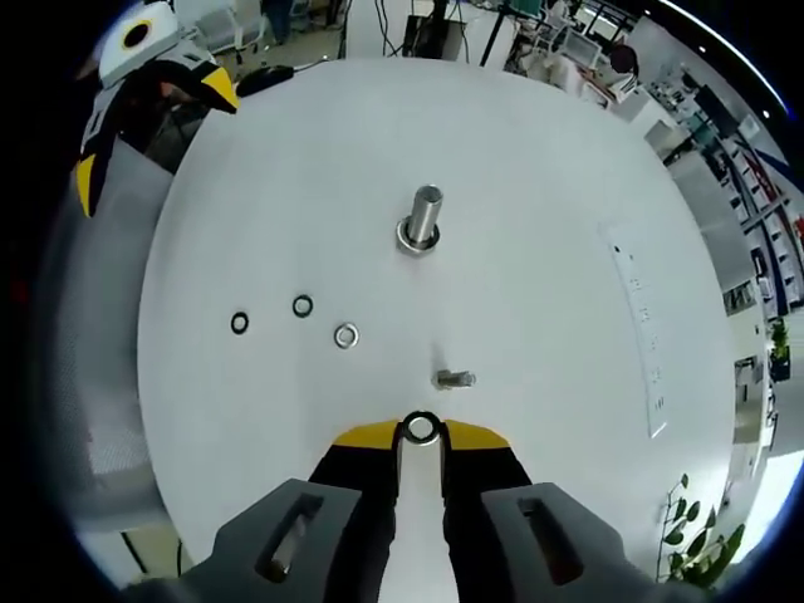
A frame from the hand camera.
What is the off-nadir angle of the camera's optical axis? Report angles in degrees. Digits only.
18
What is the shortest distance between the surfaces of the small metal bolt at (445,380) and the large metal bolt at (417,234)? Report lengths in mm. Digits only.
92
